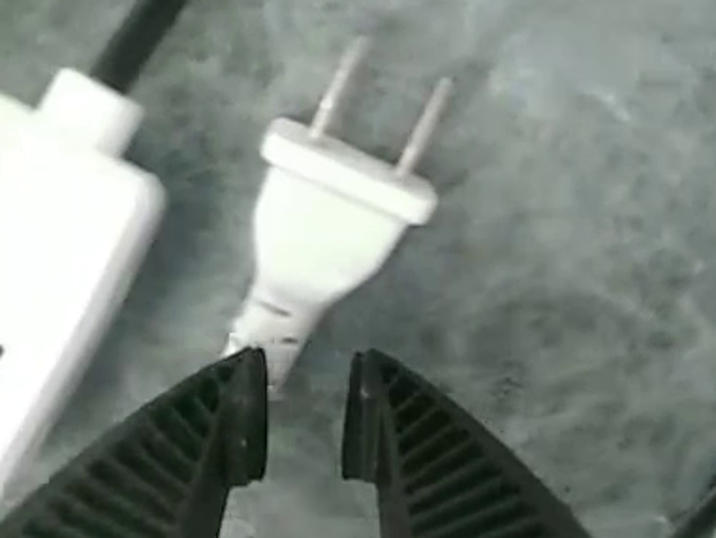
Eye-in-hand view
From where the picture was taken, the point at 470,373 is about 12.4 centimeters away.
From where the picture was taken, the point at 376,262 is about 11.3 centimeters away.
From where the picture was taken, the point at 391,192 is about 11.1 centimeters away.
From where the picture was taken, the point at 282,70 is about 11.7 centimeters away.
From where the picture was taken, the point at 318,198 is about 11.1 centimeters away.
From where the picture was taken, the point at 143,456 is about 10.3 centimeters away.
The camera sees the point at 705,100 at a depth of 11.9 centimeters.
